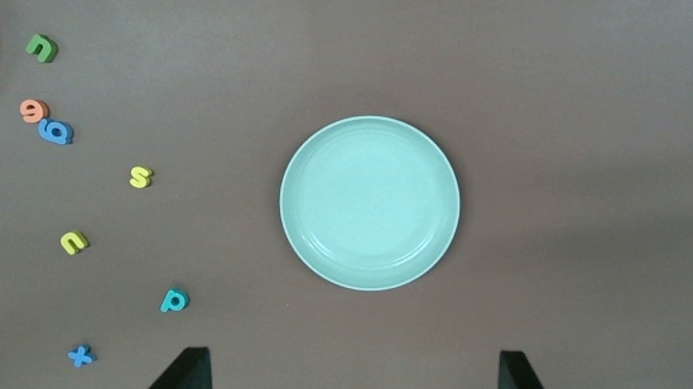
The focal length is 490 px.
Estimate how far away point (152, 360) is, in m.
0.612
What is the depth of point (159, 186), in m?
0.565
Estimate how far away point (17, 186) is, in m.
0.569
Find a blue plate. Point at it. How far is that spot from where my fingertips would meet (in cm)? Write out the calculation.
Where the fingertips would meet: at (359, 361), depth ≈ 16.4 cm
Blue plate: at (370, 188), depth ≈ 55.5 cm
Ahead = object depth − fingertip depth = 55.5 − 16.4 = 39.1 cm
Right of the fingertips ≈ -1.4 cm
Down from the fingertips ≈ -5.4 cm
Total distance = √(ahead² + right² + down²) = √(39.1² + (-1.4)² + (-5.4)²) = 39.5 cm
